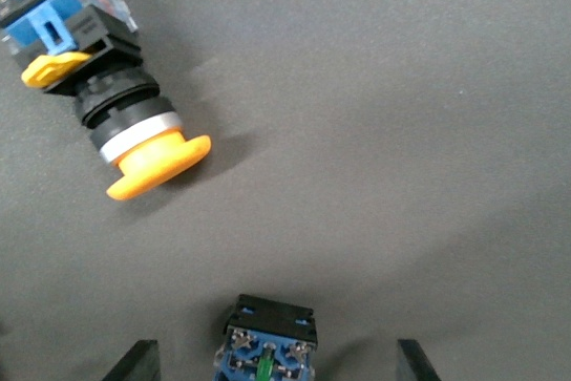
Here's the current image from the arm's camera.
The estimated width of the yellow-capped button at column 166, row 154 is 0.5 inches.
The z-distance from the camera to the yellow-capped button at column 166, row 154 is 5.1 inches.
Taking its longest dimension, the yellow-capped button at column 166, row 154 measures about 1.3 inches.
